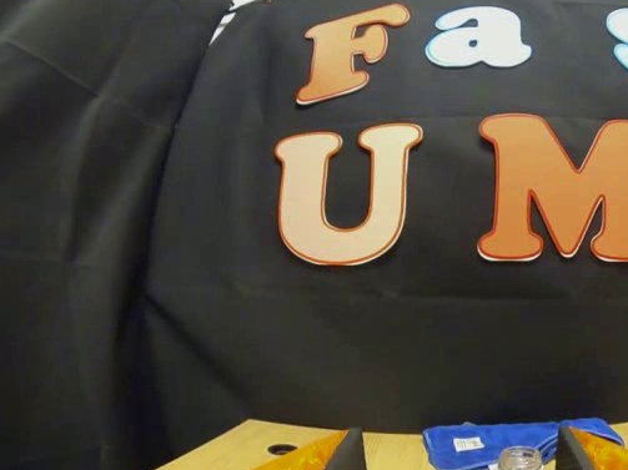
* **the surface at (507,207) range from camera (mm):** 612
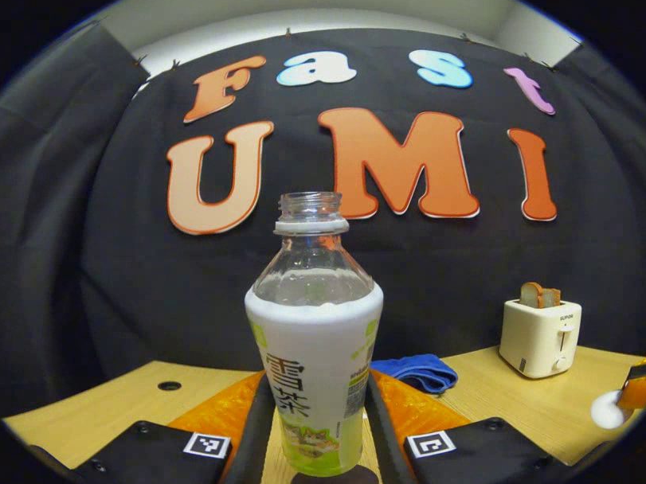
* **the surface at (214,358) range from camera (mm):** 490
